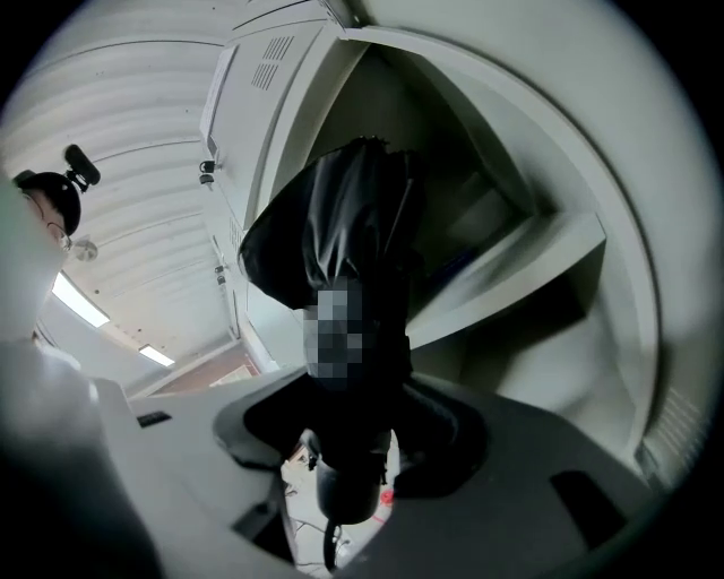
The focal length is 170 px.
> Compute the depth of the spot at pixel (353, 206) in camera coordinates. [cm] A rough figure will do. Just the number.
9
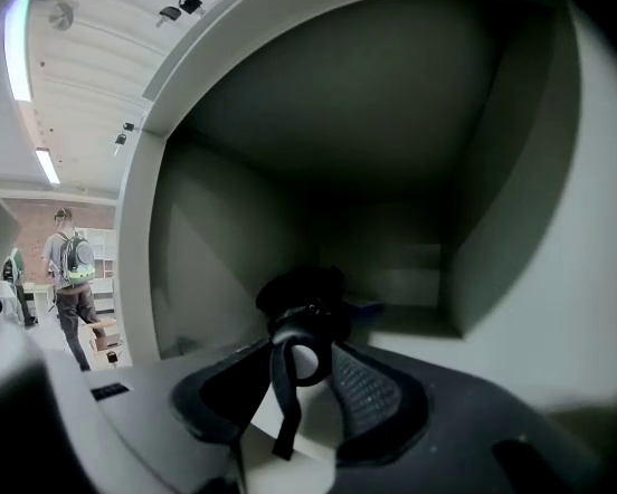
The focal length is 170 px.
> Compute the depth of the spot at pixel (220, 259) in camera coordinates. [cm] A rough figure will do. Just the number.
20
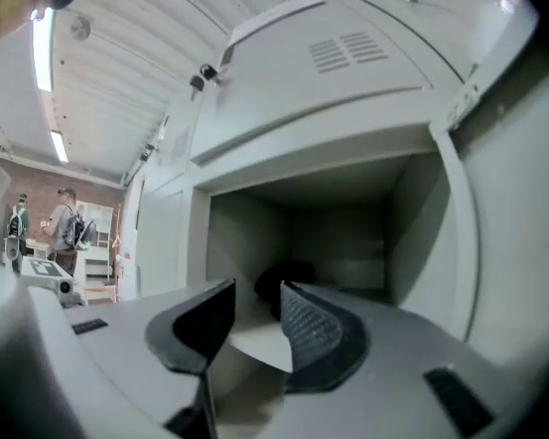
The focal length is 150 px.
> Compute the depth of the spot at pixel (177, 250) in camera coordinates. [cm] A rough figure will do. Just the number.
19
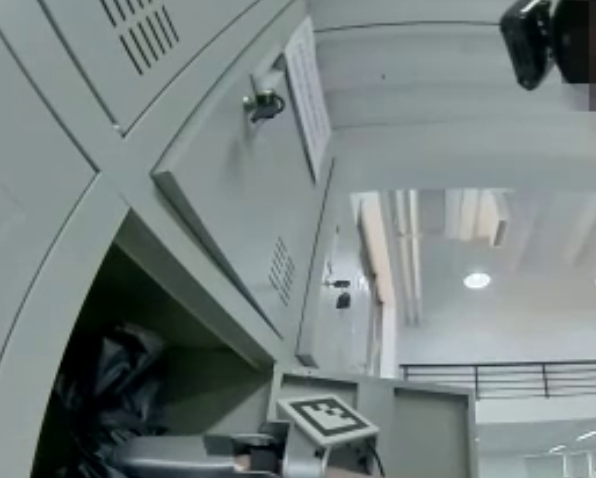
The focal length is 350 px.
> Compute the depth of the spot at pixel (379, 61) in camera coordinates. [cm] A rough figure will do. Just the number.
161
